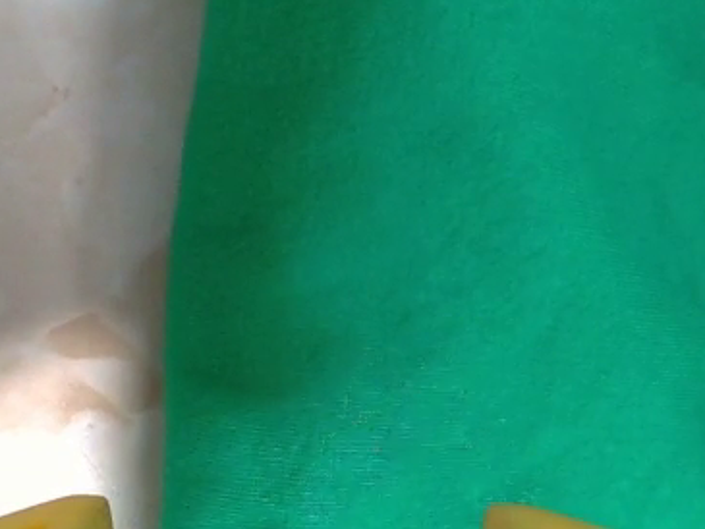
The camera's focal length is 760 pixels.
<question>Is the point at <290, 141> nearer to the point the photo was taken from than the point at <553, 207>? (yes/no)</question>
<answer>Yes</answer>
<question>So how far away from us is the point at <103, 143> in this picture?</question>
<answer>I'd say 12.0 cm.</answer>
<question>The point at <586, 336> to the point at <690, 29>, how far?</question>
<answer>7.8 cm</answer>
